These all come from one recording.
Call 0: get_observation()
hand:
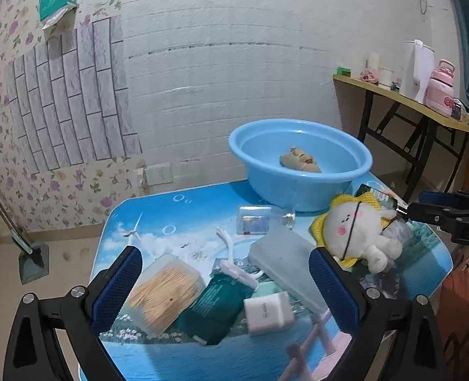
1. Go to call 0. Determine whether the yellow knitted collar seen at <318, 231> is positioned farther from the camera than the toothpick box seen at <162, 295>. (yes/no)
yes
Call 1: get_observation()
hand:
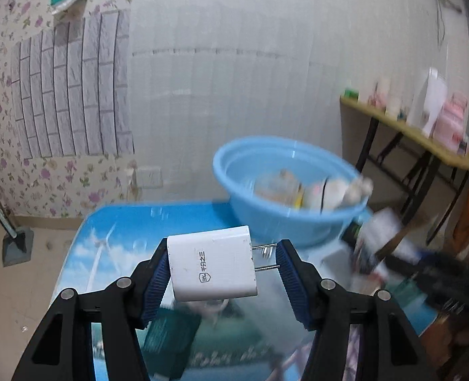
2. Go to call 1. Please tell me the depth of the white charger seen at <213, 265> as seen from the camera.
approximately 10.0 centimetres
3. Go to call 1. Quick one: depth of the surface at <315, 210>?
approximately 26.5 centimetres
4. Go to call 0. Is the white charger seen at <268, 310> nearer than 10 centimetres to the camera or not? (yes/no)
no
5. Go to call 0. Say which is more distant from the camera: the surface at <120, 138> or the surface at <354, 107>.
the surface at <354, 107>
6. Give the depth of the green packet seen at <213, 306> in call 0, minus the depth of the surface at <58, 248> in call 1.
-57.8 centimetres
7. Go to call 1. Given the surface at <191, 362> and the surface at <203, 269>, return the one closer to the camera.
the surface at <203, 269>
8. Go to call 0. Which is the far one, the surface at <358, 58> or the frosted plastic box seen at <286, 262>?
the surface at <358, 58>
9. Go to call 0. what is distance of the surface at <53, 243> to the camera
approximately 88.1 centimetres
